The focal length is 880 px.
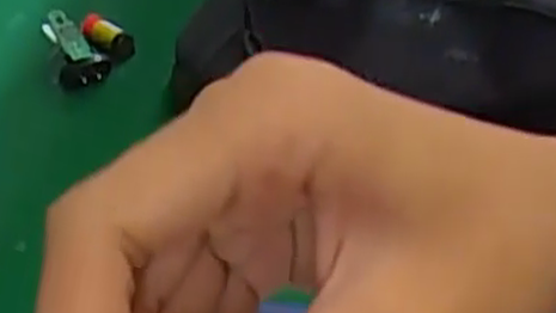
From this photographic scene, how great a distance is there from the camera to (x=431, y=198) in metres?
0.161

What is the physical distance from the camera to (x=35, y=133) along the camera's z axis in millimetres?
560

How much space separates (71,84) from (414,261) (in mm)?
403

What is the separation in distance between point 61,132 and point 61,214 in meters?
0.420

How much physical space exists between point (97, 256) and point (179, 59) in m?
0.358

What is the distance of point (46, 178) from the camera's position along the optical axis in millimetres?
570

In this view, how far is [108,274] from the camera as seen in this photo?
145 millimetres

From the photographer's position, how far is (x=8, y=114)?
563 mm

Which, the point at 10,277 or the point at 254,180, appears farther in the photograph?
the point at 10,277

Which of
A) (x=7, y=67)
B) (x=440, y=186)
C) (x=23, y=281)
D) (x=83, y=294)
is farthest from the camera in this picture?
(x=7, y=67)

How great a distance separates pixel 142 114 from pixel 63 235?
16.54 inches

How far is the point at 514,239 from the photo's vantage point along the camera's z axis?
0.169 meters

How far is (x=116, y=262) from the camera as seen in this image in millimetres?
146

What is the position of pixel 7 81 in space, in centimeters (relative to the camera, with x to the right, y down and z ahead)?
(-17.5, -4.8, 56.4)

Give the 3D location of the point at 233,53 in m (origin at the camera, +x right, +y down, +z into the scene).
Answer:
(-0.024, -0.057, 0.484)

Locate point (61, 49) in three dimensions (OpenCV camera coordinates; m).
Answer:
(-0.130, -0.064, 0.525)

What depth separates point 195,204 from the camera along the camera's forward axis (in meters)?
0.150

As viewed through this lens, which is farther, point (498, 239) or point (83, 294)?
point (498, 239)

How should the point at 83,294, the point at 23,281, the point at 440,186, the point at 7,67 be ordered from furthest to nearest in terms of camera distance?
1. the point at 7,67
2. the point at 23,281
3. the point at 440,186
4. the point at 83,294

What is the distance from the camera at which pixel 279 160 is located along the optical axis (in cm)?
15.2

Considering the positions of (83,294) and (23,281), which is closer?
(83,294)

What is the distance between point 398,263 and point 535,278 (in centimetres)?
3.0

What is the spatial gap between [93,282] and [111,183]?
0.71 inches
